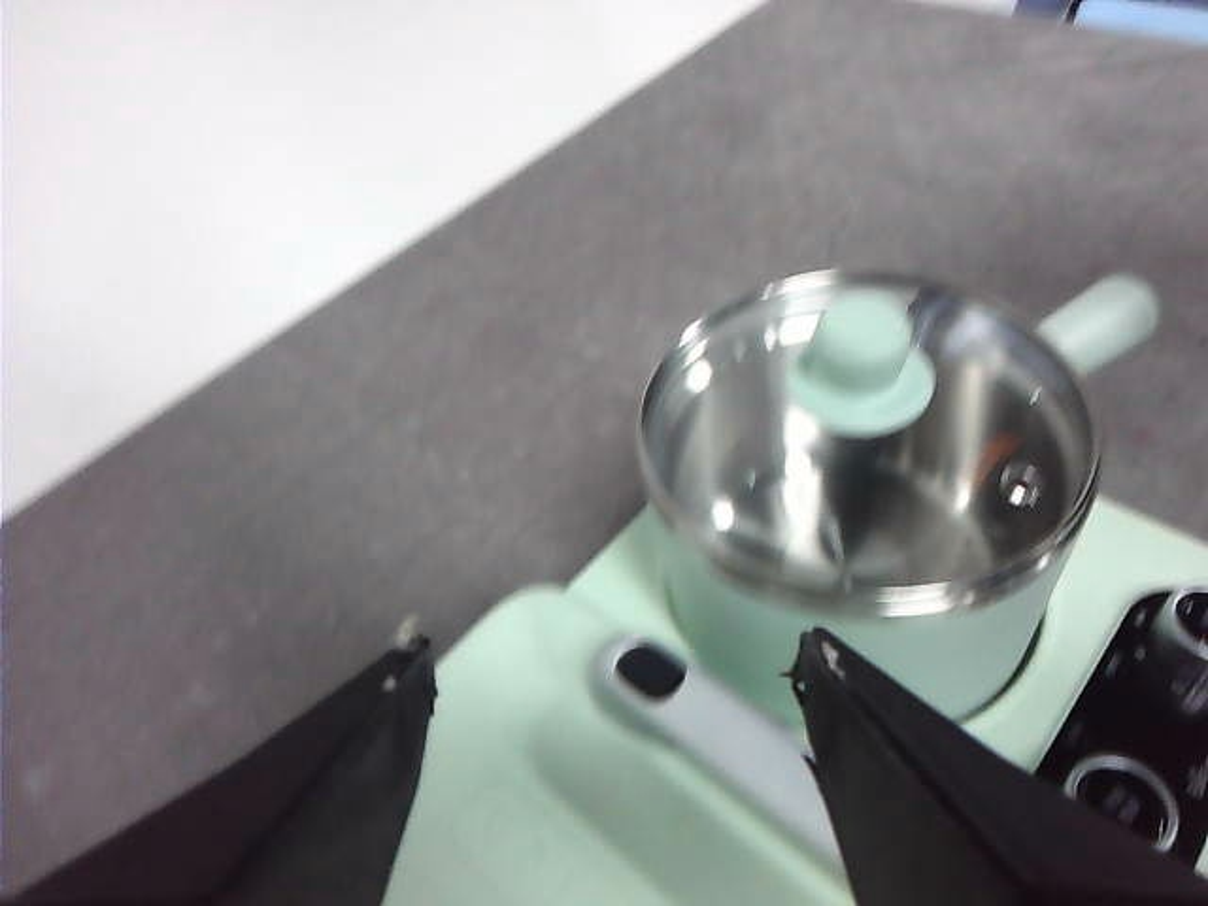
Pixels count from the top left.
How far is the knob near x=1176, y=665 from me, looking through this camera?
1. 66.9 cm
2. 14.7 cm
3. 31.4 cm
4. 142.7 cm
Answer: 3. 31.4 cm
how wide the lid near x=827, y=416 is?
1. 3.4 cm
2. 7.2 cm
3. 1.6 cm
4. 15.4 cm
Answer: 4. 15.4 cm
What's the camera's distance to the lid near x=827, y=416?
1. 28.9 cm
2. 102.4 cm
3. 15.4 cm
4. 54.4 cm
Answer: 1. 28.9 cm
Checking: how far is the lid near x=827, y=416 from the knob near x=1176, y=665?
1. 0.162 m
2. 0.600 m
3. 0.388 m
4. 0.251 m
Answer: 1. 0.162 m
